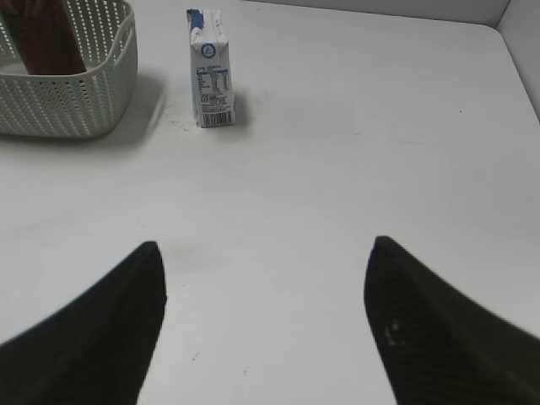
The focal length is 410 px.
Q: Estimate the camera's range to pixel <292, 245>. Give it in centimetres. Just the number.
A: 37.9
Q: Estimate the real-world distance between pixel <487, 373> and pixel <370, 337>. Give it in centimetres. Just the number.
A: 28.2
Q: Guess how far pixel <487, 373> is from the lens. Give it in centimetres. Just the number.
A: 6.3
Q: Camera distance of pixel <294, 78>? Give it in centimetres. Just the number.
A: 54.8
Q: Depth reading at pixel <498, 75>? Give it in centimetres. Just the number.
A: 57.0
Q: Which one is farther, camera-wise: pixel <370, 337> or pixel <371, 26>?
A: pixel <371, 26>
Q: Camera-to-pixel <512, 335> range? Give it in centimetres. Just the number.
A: 7.4
